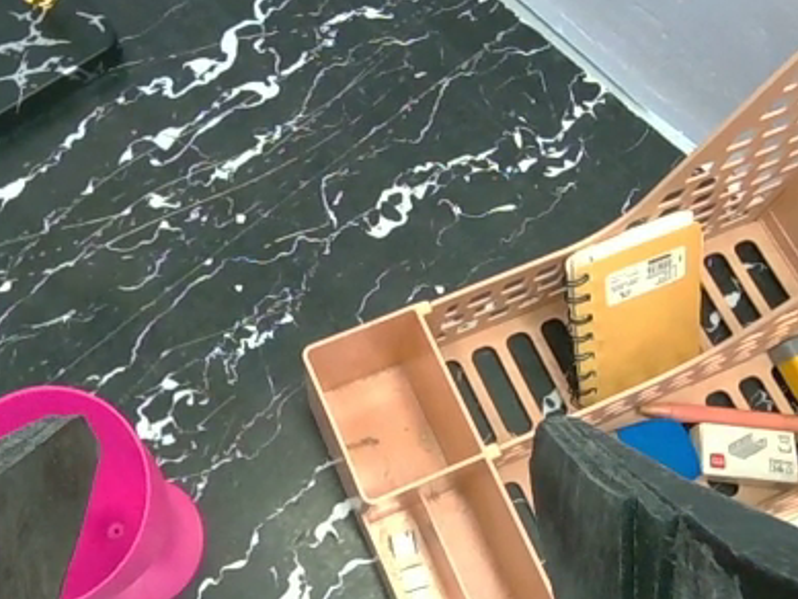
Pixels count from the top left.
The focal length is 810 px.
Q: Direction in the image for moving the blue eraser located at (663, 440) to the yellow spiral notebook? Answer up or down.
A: up
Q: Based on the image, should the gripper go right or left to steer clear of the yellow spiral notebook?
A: left
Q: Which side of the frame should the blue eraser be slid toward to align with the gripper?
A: left
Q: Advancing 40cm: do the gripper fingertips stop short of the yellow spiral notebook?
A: no
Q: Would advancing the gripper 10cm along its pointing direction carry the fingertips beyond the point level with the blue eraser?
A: no
